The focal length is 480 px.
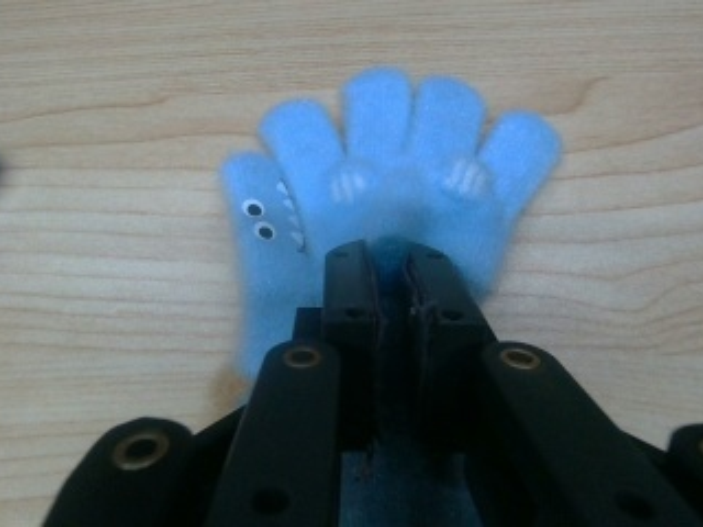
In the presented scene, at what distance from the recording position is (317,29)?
0.163 m

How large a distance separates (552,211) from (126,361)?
115 millimetres

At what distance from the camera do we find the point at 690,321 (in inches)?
4.45

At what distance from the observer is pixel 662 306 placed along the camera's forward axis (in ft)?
0.377

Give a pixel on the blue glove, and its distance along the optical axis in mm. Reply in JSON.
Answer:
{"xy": [387, 181], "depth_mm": 114}

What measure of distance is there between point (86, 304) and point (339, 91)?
9.6 centimetres

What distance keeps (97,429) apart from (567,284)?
0.383 feet

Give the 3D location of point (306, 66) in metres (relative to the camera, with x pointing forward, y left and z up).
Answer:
(0.156, 0.015, 0.064)

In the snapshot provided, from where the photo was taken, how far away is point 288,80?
0.153 m

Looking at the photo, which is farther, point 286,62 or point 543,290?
point 286,62

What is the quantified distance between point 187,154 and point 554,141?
0.106m

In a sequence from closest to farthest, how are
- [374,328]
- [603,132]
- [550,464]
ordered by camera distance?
[550,464]
[374,328]
[603,132]

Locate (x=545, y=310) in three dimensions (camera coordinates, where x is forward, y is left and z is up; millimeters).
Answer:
(116, -46, -11)

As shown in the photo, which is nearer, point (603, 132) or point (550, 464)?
point (550, 464)

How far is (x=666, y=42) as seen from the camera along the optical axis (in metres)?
0.152

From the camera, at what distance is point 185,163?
0.461 ft

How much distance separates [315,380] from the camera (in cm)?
6.6

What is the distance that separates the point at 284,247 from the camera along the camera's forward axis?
0.107 meters
